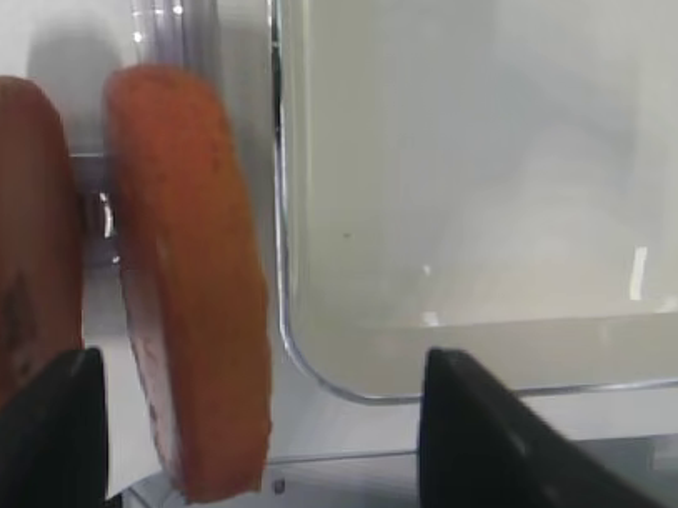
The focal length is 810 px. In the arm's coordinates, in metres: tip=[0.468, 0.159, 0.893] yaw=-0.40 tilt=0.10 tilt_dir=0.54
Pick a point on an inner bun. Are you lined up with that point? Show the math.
Inner bun: pixel (189, 277)
Going straight down, the gripper lands at: (258, 328)
Offset right in the image ~ -0.012 m
Offset up in the image ~ 0.009 m
Image right, in the arm's axes = (cos(yaw), sin(yaw)) = (cos(-0.40), sin(-0.40)) = (0.921, -0.389)
Image up, in the arm's axes = (-sin(yaw), cos(yaw)) = (0.389, 0.921)
Move = offset right * image right + offset up * image up = -0.012 * (0.921, -0.389) + 0.009 * (0.389, 0.921) = (-0.008, 0.013) m
Goal = tip + move = (0.468, 0.159) + (-0.008, 0.013) = (0.460, 0.172) m
Distance to move = sqrt((-0.008)**2 + 0.013**2) = 0.015 m
Lined up (within 0.02 m)? 0.015 < 0.02, so yes
